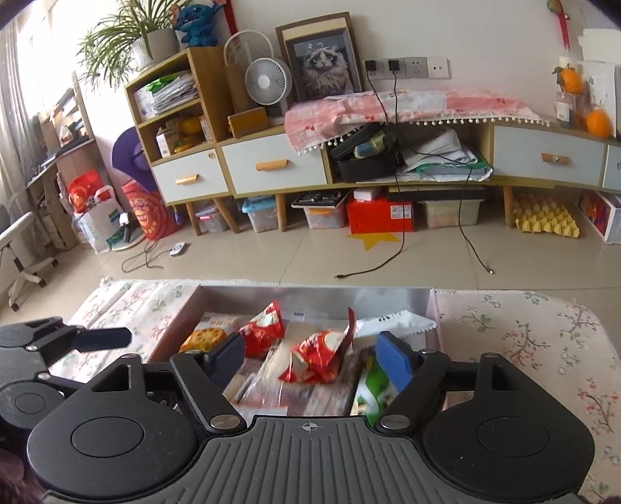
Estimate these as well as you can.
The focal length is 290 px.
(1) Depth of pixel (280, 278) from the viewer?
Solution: Depth: 93.0cm.
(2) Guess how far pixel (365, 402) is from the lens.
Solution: About 16.6cm from the camera.
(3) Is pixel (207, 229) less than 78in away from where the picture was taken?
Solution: yes
